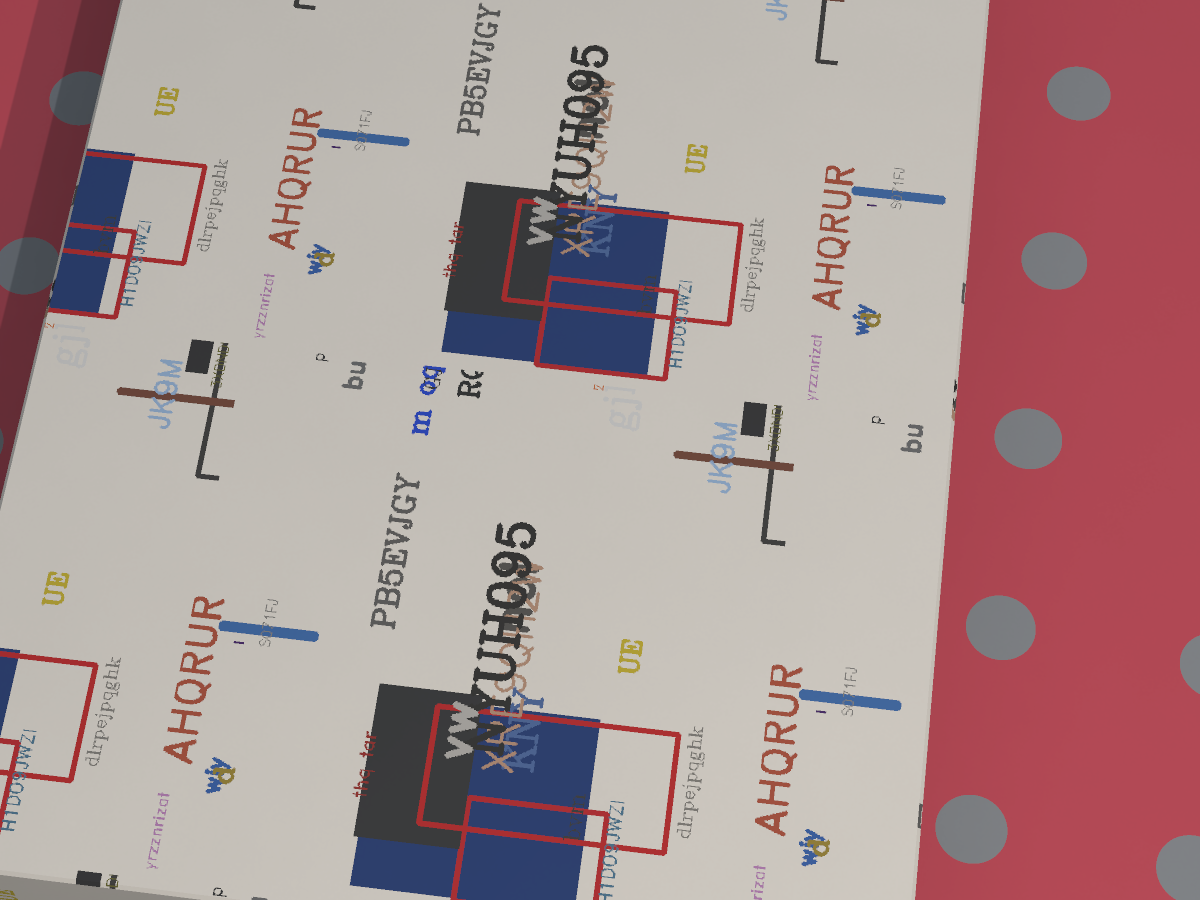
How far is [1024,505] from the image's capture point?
69.4 centimetres

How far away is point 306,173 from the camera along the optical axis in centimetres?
66.7

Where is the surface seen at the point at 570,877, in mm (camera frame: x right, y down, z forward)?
(-6, 88, 593)

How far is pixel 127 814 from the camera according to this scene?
59.9 cm

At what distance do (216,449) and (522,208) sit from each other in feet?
0.30

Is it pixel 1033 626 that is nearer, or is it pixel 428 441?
pixel 428 441

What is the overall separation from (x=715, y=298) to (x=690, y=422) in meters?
0.03

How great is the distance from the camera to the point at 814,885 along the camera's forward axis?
592 mm

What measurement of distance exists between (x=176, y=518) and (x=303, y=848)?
0.267ft

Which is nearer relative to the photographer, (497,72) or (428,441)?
(428,441)

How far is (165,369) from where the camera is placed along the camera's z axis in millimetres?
645

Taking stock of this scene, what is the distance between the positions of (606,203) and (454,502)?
8.3cm

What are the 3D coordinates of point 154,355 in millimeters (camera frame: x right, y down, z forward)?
(-100, -21, 646)

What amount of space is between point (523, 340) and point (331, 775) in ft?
0.36

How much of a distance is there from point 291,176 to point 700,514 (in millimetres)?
127

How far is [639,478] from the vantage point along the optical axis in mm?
633

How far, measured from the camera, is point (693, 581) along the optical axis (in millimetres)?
622

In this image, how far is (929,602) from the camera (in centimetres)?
62.0

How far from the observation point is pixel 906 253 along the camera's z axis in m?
0.66

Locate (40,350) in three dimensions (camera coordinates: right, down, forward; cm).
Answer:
(-12.6, -2.2, 64.7)
